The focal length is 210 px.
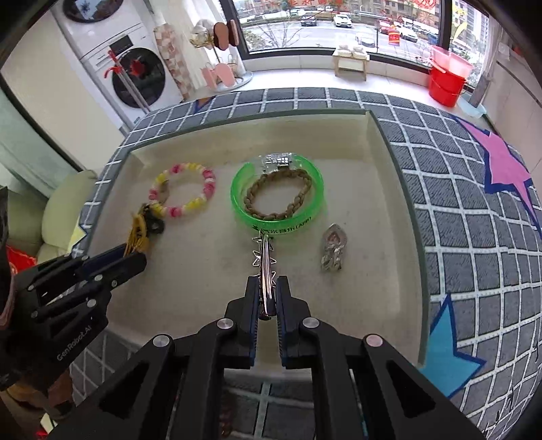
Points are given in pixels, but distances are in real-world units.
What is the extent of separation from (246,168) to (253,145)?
41 millimetres

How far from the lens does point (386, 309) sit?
0.12 m

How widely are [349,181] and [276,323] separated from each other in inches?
5.02

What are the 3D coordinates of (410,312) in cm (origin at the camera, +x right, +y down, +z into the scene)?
(9.2, 5.1, 10.0)

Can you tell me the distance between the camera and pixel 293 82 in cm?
125.5

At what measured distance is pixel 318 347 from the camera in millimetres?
64

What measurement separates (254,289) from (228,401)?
0.10 metres

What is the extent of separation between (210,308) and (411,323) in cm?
13.8

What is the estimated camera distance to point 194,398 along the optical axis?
4.0cm

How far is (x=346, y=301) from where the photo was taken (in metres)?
0.13

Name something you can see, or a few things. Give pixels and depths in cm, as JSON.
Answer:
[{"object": "tray", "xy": [361, 299], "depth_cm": 12.5}]

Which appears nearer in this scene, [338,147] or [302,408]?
[302,408]

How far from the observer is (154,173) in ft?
0.73

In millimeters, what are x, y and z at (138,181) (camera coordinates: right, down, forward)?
(-163, -64, 227)

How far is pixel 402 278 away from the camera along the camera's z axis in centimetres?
12.0

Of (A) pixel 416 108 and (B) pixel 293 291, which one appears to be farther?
(A) pixel 416 108

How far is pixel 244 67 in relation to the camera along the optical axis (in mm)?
1410

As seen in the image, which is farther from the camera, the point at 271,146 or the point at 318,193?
the point at 271,146
